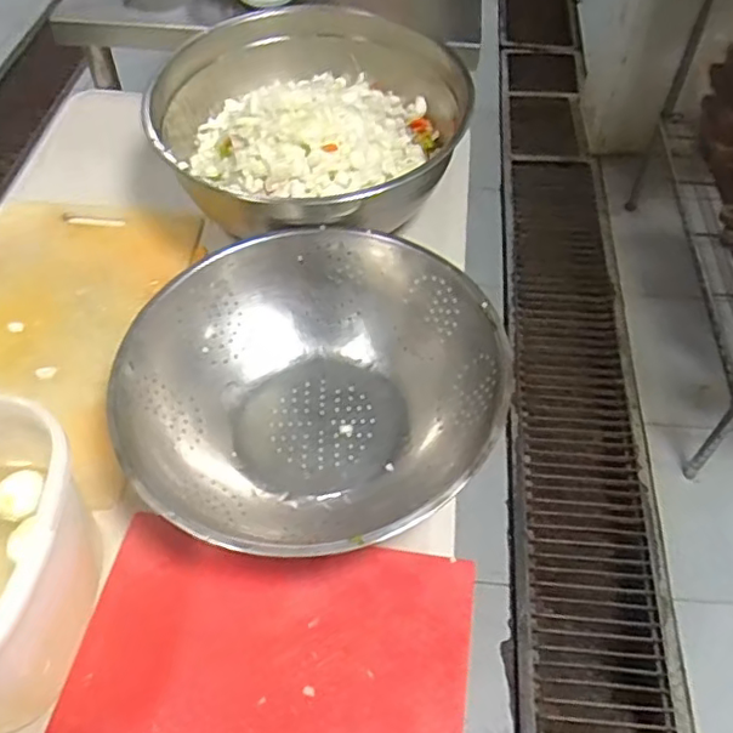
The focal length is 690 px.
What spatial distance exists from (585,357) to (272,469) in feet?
4.07

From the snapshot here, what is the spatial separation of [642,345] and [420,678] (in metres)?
1.42

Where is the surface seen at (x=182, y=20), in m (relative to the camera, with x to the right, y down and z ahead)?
(-0.268, -0.505, 1.003)

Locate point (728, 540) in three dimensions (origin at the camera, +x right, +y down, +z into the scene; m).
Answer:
(0.769, 0.370, 1.463)

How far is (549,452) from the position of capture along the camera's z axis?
62.09 inches

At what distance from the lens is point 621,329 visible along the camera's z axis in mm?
1740

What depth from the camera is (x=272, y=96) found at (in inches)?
33.74

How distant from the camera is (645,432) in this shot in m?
1.56

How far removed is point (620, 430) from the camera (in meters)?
1.59

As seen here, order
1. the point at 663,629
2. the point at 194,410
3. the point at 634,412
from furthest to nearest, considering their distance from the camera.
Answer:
the point at 634,412 > the point at 663,629 > the point at 194,410

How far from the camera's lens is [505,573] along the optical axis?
4.423ft

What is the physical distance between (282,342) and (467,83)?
373 mm

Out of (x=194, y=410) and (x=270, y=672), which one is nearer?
(x=270, y=672)

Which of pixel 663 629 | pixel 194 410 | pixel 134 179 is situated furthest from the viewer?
pixel 663 629

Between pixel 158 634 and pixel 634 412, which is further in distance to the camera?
pixel 634 412

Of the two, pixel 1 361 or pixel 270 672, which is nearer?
pixel 270 672

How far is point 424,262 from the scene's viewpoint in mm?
698

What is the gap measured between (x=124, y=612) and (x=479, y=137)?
206.5cm

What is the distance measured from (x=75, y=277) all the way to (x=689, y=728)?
123.3 centimetres

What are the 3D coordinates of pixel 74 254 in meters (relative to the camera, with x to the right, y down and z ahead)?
(-0.353, -0.136, 0.834)

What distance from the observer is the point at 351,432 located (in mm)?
690

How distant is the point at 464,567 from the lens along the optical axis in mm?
583

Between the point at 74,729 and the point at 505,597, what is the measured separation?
0.96 m
